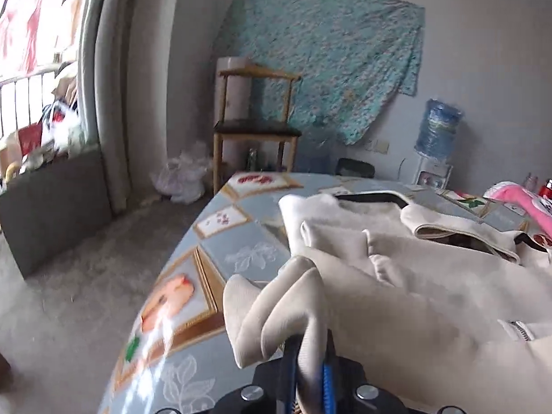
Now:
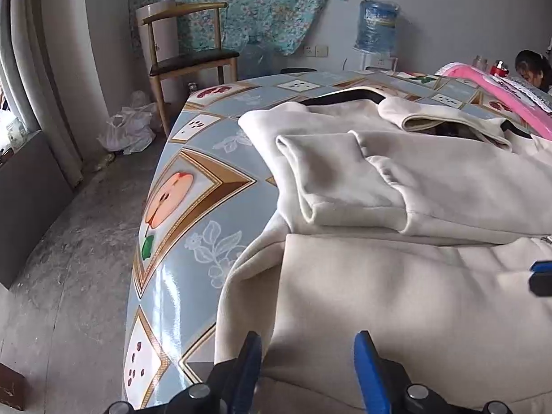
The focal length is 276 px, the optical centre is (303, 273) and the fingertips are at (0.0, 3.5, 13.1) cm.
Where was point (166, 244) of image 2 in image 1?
[146, 359]
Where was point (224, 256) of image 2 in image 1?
[189, 403]
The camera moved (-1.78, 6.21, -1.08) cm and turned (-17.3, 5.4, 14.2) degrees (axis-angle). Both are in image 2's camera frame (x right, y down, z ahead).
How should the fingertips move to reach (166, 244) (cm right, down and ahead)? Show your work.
In image 1: (146, 359)
Lens distortion: too large to triangulate
Estimated depth ≈ 18.9 cm
Right of the camera ≈ -10.4 cm
Down from the camera ≈ -2.1 cm
From the fingertips = (right, down, depth) - fingertips = (-10.4, -2.1, 18.9) - (0.0, 3.5, 13.1) = (-10.4, -5.6, 5.8) cm
Between the fingers? no
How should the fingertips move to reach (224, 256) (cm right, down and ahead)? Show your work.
In image 1: (189, 403)
Lens distortion: too large to triangulate
Estimated depth ≈ 17.1 cm
Right of the camera = (x - centre x) * depth / focal length = (224 - 303) * 17.1 / 276 = -4.9 cm
Down from the camera = (y - centre y) * depth / focal length = (256 - 273) * 17.1 / 276 = -1.1 cm
From the fingertips = (right, down, depth) - fingertips = (-4.9, -1.1, 17.1) - (0.0, 3.5, 13.1) = (-4.9, -4.6, 4.0) cm
Between the fingers? no
